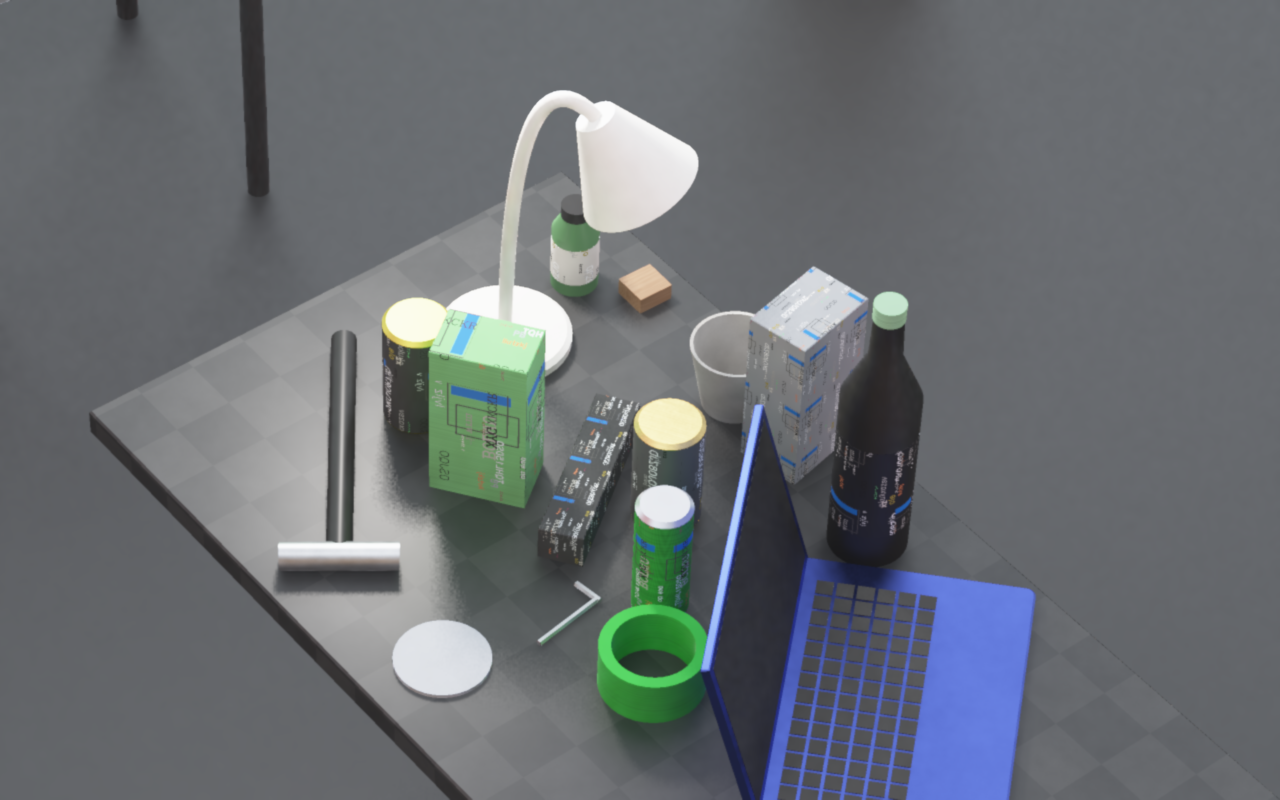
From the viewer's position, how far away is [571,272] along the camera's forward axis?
4.191m

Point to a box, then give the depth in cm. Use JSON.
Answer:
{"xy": [486, 407], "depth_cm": 393.0}

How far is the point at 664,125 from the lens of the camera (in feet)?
17.774

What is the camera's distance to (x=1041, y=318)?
5.192 meters

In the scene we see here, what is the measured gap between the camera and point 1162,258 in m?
5.274

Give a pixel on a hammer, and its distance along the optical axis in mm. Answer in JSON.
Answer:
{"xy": [340, 483], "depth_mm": 3991}

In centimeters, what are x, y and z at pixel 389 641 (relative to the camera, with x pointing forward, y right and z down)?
(388.9, -22.6, 21.8)

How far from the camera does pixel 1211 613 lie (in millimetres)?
4861

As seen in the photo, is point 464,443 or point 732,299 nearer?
point 464,443

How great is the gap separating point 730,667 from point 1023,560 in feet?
4.224

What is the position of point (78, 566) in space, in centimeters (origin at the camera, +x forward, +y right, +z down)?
(485.7, -63.3, 18.8)

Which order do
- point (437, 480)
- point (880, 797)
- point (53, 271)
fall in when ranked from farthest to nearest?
point (53, 271) → point (437, 480) → point (880, 797)

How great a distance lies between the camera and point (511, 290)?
411.1cm

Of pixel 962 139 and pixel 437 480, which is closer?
pixel 437 480

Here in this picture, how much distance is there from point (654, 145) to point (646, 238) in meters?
1.321

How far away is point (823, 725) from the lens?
381.8 centimetres

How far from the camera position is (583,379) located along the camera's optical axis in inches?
162.73

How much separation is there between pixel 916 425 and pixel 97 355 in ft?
4.992

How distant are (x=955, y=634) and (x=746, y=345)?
1.267ft
